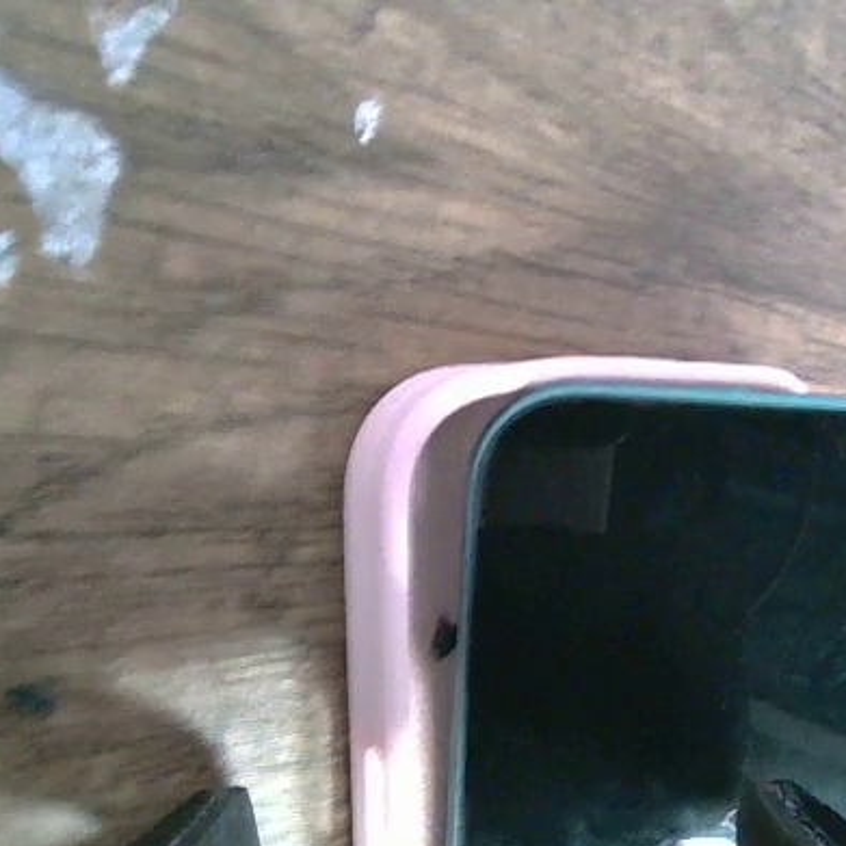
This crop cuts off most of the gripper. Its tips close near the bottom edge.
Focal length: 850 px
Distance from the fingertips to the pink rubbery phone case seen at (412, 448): 4.4 centimetres.
